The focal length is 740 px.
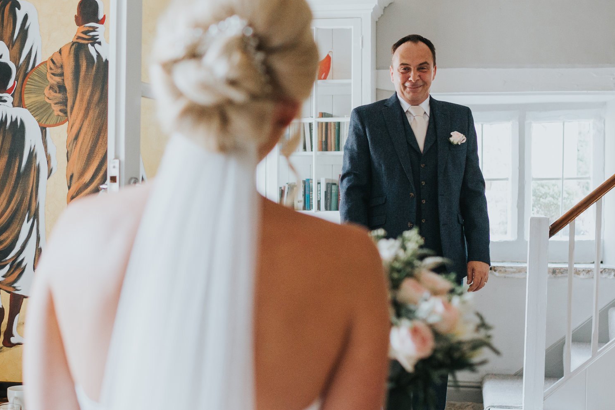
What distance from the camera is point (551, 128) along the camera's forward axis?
17.9 feet

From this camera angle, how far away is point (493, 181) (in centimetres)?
551

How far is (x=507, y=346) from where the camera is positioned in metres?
5.00

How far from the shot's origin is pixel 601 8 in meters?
4.98

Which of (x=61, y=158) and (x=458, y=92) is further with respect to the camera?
(x=458, y=92)

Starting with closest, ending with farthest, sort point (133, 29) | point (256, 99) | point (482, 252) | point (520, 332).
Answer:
point (256, 99), point (133, 29), point (482, 252), point (520, 332)

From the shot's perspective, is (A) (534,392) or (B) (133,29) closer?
(B) (133,29)

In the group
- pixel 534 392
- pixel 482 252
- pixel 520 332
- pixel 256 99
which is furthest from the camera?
pixel 520 332

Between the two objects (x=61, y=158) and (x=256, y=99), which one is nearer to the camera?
(x=256, y=99)

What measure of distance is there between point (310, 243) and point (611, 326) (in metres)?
4.29

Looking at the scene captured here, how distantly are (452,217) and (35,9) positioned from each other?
1.85 meters

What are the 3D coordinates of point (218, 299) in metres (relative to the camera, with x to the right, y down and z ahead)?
(-0.11, 0.11, 0.87)

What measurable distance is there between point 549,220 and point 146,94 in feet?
7.41

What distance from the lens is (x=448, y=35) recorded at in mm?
5076

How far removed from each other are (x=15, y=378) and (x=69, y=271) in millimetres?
2333

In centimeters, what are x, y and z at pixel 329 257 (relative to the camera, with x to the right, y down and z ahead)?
(2, 6, 85)

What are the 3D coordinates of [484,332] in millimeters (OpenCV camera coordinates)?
(266, 192, 1137)

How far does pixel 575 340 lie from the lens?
5104 millimetres

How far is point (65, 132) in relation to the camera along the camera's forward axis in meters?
2.93

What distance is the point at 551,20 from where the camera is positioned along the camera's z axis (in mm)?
5016

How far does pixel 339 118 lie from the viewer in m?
4.98

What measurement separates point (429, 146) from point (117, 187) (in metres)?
1.27

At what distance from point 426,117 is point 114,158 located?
133 centimetres
